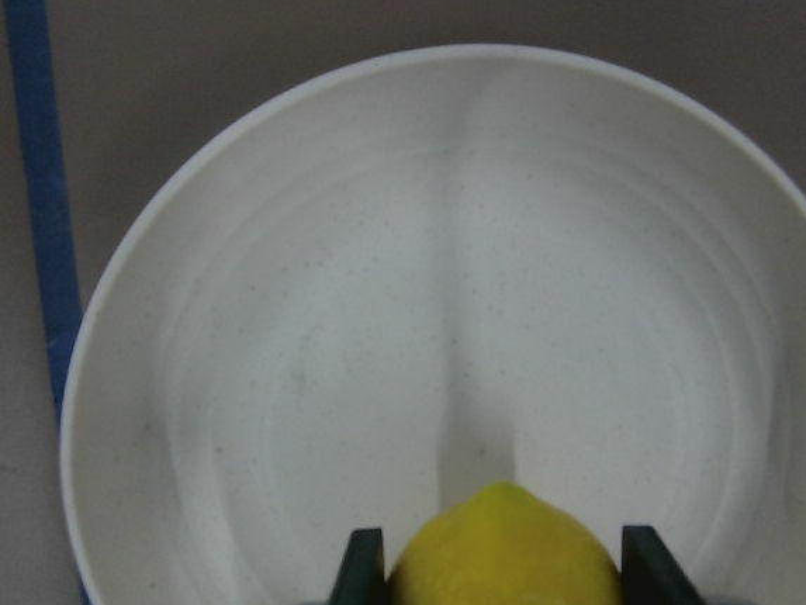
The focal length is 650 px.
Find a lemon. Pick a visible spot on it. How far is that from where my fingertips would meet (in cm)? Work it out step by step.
Where the fingertips would meet: pixel (501, 562), depth ≈ 16.0 cm
Lemon: pixel (501, 580), depth ≈ 12.9 cm
Ahead = object depth - fingertip depth = 12.9 - 16.0 = -3.1 cm
Right of the fingertips ≈ -0.2 cm
Down from the fingertips ≈ -0.8 cm
Distance = √(ahead² + right² + down²) = √((-3.1)² + (-0.2)² + (-0.8)²) = 3.2 cm
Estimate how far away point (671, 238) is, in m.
0.172
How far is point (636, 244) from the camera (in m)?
0.175
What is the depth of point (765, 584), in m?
0.178
